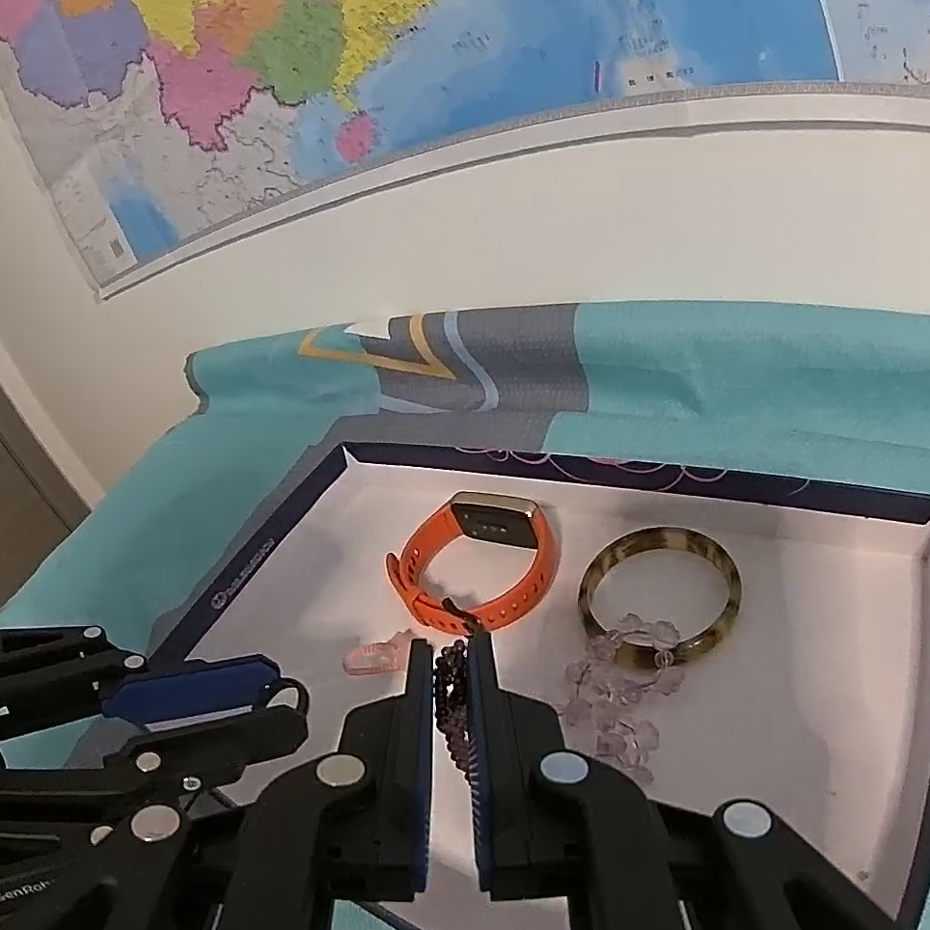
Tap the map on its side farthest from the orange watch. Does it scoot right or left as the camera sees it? right
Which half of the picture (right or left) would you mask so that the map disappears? left
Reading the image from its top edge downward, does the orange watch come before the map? no
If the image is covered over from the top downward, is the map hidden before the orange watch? yes
